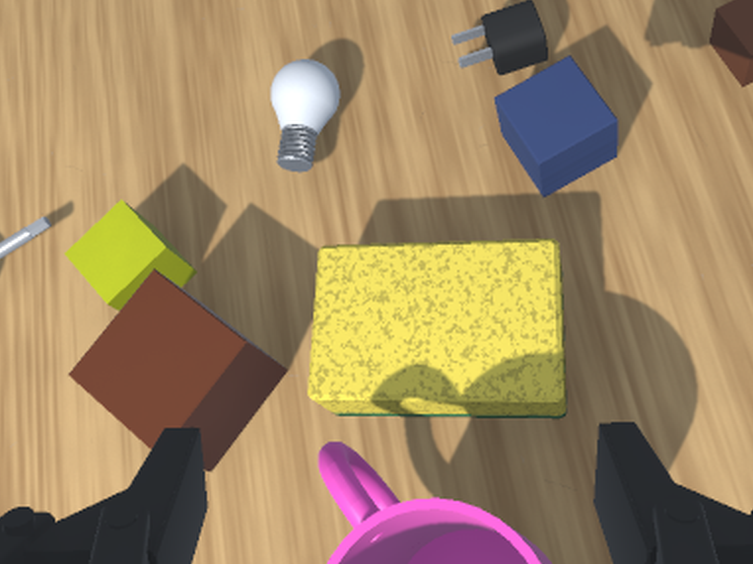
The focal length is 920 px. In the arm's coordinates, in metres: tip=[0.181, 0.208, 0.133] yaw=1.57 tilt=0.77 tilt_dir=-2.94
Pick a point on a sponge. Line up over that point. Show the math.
Sponge: pixel (440, 330)
Spot straight below the gripper: (478, 514)
Offset right in the picture: about -0.018 m
Offset up in the picture: about 0.072 m
Picture right, in the arm's axes = (cos(yaw), sin(yaw)) = (cos(1.57), sin(1.57)) = (0.001, 1.000)
Picture up, in the arm's axes = (-sin(yaw), cos(yaw)) = (-1.000, 0.001)
Move = offset right * picture right + offset up * picture up = -0.018 * (0.001, 1.000) + 0.072 * (-1.000, 0.001) = (-0.072, -0.018) m
Goal = tip + move = (0.181, 0.208) + (-0.072, -0.018) = (0.109, 0.190) m
Distance to move = sqrt((-0.072)^2 + (-0.018)^2) = 0.074 m
Lined up already (within 0.02 m)? 0.074 >= 0.02, so no
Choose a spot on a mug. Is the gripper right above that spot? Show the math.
Mug: pixel (428, 549)
Spot straight below the gripper: (478, 514)
Offset right in the picture: about -0.031 m
Offset up in the picture: about -0.005 m
Picture right, in the arm's axes = (cos(yaw), sin(yaw)) = (cos(1.57), sin(1.57)) = (0.001, 1.000)
Picture up, in the arm's axes = (-sin(yaw), cos(yaw)) = (-1.000, 0.001)
Move = offset right * picture right + offset up * picture up = -0.031 * (0.001, 1.000) + (-0.005) * (-1.000, 0.001) = (0.005, -0.031) m
Goal = tip + move = (0.181, 0.208) + (0.005, -0.031) = (0.186, 0.177) m
Distance to move = sqrt(0.005^2 + (-0.031)^2) = 0.031 m
Lined up (within 0.02 m)? 0.031 >= 0.02, so no
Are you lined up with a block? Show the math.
Block: pixel (556, 125)
Spot straight below the gripper: (478, 514)
Offset right in the picture: about 0.033 m
Offset up in the picture: about 0.155 m
Picture right, in the arm's axes = (cos(yaw), sin(yaw)) = (cos(1.57), sin(1.57)) = (0.001, 1.000)
Picture up, in the arm's axes = (-sin(yaw), cos(yaw)) = (-1.000, 0.001)
Move = offset right * picture right + offset up * picture up = 0.033 * (0.001, 1.000) + 0.155 * (-1.000, 0.001) = (-0.155, 0.033) m
Goal = tip + move = (0.181, 0.208) + (-0.155, 0.033) = (0.026, 0.241) m
Distance to move = sqrt((-0.155)^2 + 0.033^2) = 0.158 m
Lined up (within 0.02 m)? 0.158 >= 0.02, so no
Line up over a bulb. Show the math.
Bulb: pixel (302, 109)
Spot straight below the gripper: (478, 514)
Offset right in the picture: about -0.080 m
Offset up in the picture: about 0.183 m
Picture right, in the arm's axes = (cos(yaw), sin(yaw)) = (cos(1.57), sin(1.57)) = (0.001, 1.000)
Picture up, in the arm's axes = (-sin(yaw), cos(yaw)) = (-1.000, 0.001)
Move = offset right * picture right + offset up * picture up = -0.080 * (0.001, 1.000) + 0.183 * (-1.000, 0.001) = (-0.183, -0.080) m
Goal = tip + move = (0.181, 0.208) + (-0.183, -0.080) = (-0.002, 0.128) m
Distance to move = sqrt((-0.183)^2 + (-0.080)^2) = 0.200 m
Lined up already (within 0.02 m)? 0.200 >= 0.02, so no
